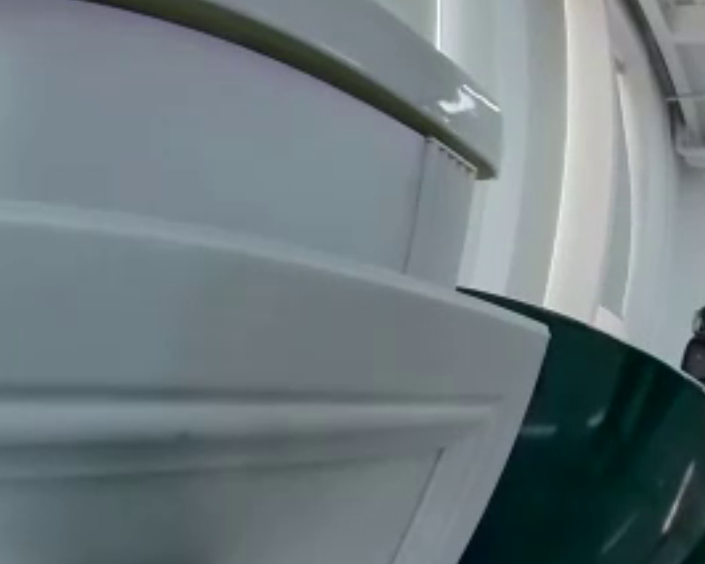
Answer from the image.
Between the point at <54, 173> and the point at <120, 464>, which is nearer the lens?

The point at <120, 464>.

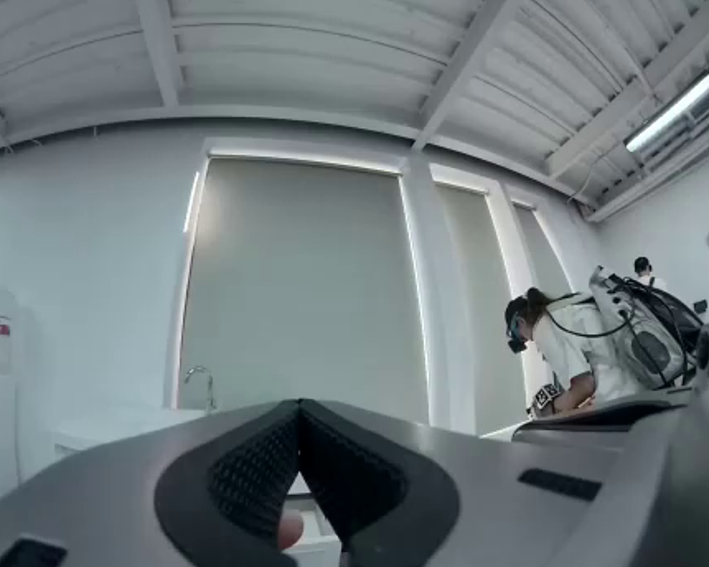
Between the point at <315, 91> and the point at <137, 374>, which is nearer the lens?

The point at <137, 374>.

